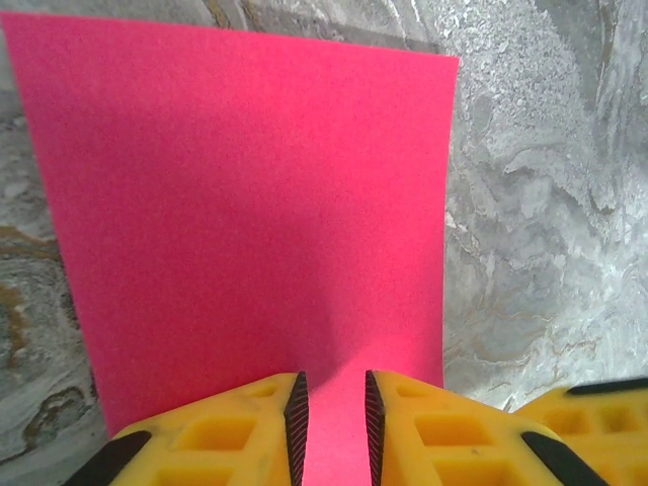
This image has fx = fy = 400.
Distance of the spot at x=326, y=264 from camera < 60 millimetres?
nope
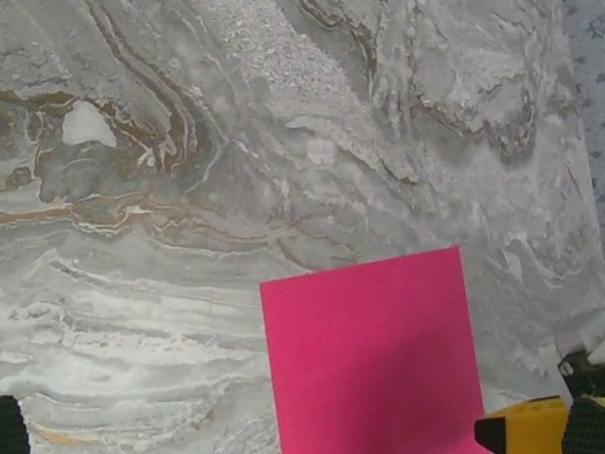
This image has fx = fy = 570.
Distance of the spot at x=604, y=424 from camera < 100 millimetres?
yep
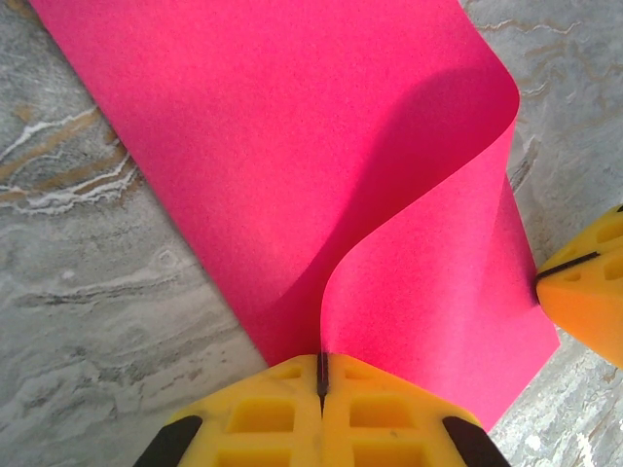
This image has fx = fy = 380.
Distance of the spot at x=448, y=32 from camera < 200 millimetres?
yep
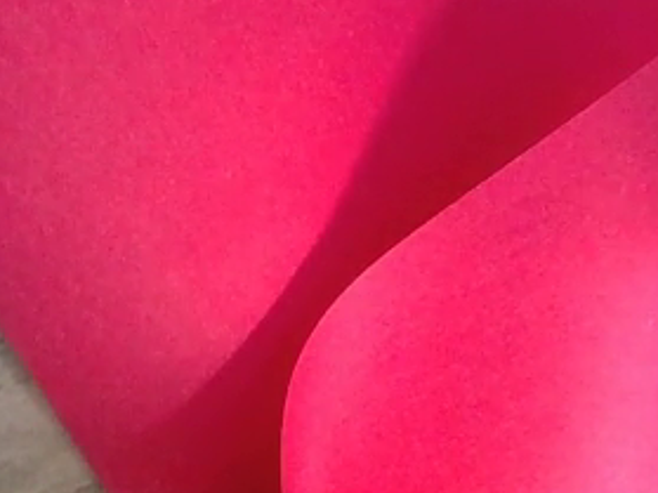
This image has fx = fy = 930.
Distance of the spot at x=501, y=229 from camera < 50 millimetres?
nope
